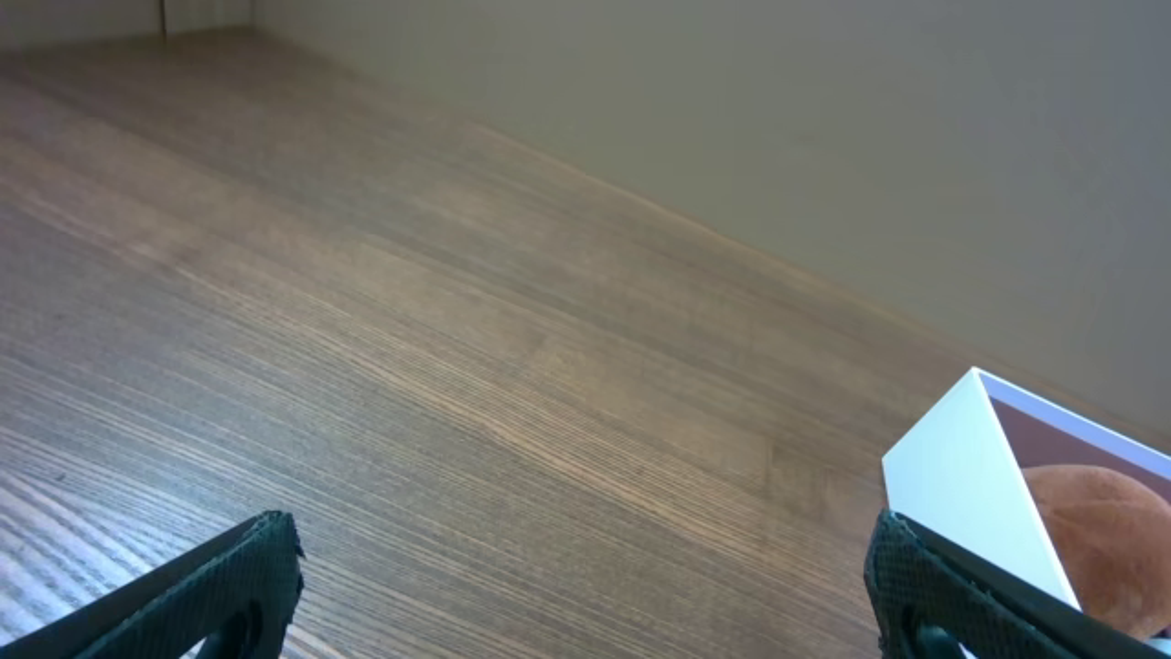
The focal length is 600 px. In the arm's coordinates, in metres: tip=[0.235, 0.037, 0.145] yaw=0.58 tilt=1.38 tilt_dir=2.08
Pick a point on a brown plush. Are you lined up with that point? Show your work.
Brown plush: pixel (1104, 513)
Going straight down, the gripper lands: below the picture
Offset right in the picture ~ 0.314 m
Offset up in the picture ~ 0.130 m
Picture right, in the arm's axes = (cos(yaw), sin(yaw)) = (cos(0.58), sin(0.58)) = (0.836, 0.548)
Picture up, in the arm's axes = (-sin(yaw), cos(yaw)) = (-0.548, 0.836)
Move = offset right * picture right + offset up * picture up = 0.314 * (0.836, 0.548) + 0.130 * (-0.548, 0.836) = (0.191, 0.281) m
Target = tip + move = (0.235, 0.037) + (0.191, 0.281) = (0.426, 0.318) m
Distance to move = sqrt(0.191**2 + 0.281**2) = 0.340 m
Lined up (within 0.02 m)? 0.340 >= 0.02, so no
